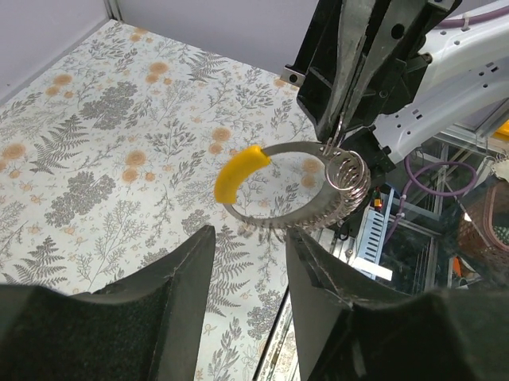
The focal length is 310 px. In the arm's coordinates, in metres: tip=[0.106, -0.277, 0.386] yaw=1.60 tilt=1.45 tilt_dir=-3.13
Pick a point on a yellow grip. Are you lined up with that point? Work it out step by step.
Yellow grip: pixel (250, 159)
Spot straight below the gripper: (226, 342)
Gap right in the picture ~ 0.000 m
Gap up in the picture ~ 0.041 m
Picture right, in the arm's axes = (cos(yaw), sin(yaw)) = (cos(1.60), sin(1.60)) = (-0.029, 1.000)
Picture up, in the arm's axes = (-sin(yaw), cos(yaw)) = (-1.000, -0.029)
Move = gap right * picture right + gap up * picture up = 0.000 * (-0.029, 1.000) + 0.041 * (-1.000, -0.029) = (-0.041, -0.001) m
Target = tip + move = (0.106, -0.277) + (-0.041, -0.001) = (0.065, -0.278) m
Length of the move = sqrt((-0.041)**2 + (-0.001)**2) = 0.041 m
Lined up (within 0.02 m)? 0.041 >= 0.02, so no
